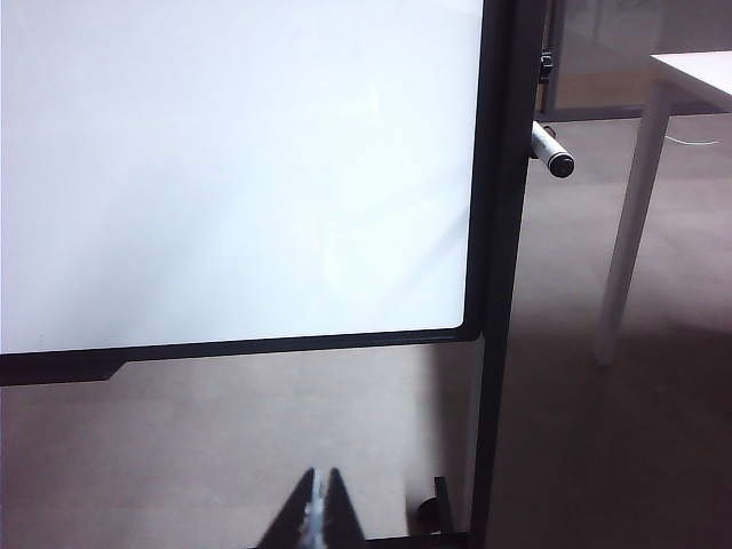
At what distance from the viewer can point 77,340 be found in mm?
456

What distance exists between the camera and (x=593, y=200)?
7.591ft

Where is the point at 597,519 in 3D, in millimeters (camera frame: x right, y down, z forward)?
(463, 508, 1075)

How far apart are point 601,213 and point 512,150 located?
203.3cm

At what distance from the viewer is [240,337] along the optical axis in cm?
46.8

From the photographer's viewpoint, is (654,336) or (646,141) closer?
(646,141)

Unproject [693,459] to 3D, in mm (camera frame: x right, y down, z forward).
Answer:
(733, 425, 1190)

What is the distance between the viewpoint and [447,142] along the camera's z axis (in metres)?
0.39

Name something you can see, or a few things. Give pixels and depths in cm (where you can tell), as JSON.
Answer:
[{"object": "marker pen", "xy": [553, 151]}, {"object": "white table", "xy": [698, 63], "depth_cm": 94.4}, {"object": "white leg", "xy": [626, 228], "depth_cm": 121.7}, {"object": "caster", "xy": [429, 510], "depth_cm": 104.9}]

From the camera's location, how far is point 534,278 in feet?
5.99

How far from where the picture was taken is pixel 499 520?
1.08 m

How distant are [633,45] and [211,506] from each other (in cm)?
309.8

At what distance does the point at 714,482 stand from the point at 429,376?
27.09 inches

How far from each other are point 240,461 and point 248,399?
0.666 feet

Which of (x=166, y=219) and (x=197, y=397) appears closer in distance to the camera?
(x=166, y=219)

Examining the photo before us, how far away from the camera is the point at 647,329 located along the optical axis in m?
1.58

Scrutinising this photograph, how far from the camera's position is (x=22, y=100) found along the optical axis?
1.149 feet

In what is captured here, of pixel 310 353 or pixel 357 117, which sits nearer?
pixel 357 117
